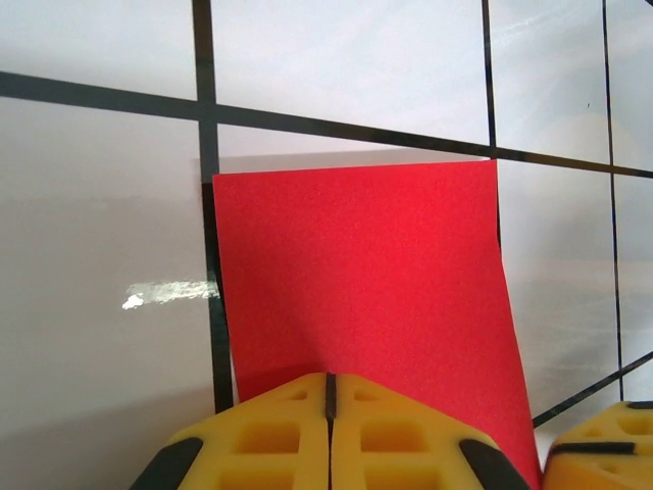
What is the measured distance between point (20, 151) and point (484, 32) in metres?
0.140

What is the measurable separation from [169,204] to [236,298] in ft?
0.076

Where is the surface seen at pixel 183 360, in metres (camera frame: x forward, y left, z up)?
(0.079, 0.028, -0.022)

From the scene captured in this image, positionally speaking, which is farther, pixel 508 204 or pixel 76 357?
pixel 508 204

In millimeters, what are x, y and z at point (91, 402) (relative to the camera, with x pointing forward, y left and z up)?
(70, 41, -27)

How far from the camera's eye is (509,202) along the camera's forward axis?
14.4 centimetres

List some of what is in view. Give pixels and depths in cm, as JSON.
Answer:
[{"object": "paper", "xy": [367, 277], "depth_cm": 10.3}]

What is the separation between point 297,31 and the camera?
95 millimetres

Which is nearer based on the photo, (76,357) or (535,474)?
(76,357)

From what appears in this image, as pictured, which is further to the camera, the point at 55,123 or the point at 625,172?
the point at 625,172

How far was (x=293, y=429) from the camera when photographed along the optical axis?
0.070 metres

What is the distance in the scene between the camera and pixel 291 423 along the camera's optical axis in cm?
7.0

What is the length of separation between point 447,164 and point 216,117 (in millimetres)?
70

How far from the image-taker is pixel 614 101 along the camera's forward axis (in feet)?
0.653

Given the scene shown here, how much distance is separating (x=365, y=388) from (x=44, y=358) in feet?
0.190

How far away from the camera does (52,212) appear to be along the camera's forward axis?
67 millimetres

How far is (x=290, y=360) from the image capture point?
0.091 metres

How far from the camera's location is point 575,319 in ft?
0.563
